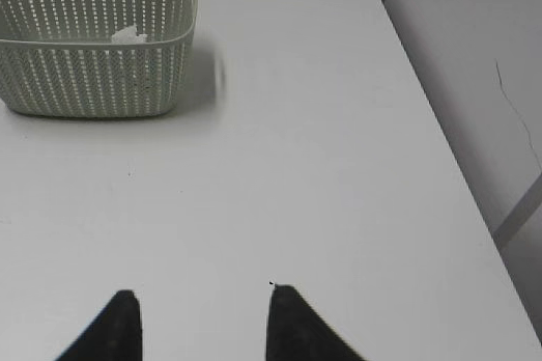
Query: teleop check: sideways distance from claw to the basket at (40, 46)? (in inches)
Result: left: 5.0
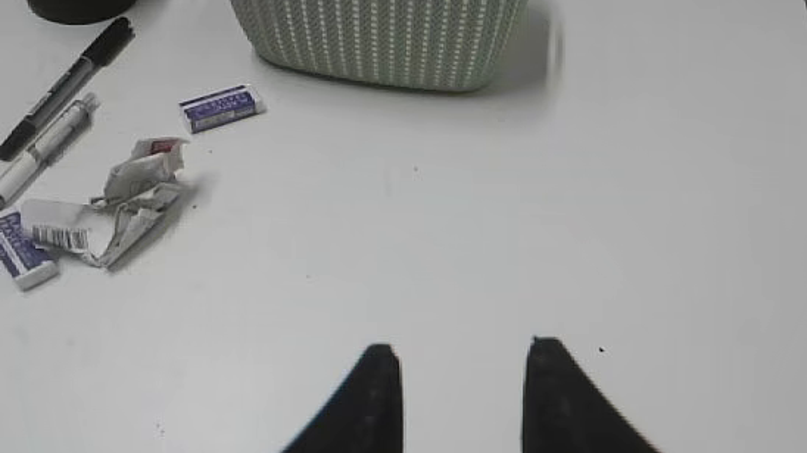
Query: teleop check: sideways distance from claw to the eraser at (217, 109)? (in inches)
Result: left: 5.9
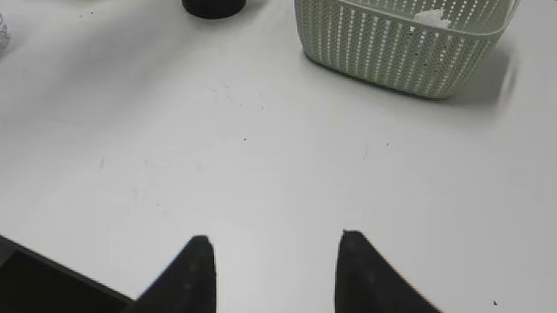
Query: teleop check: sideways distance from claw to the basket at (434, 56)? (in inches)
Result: right: 5.7
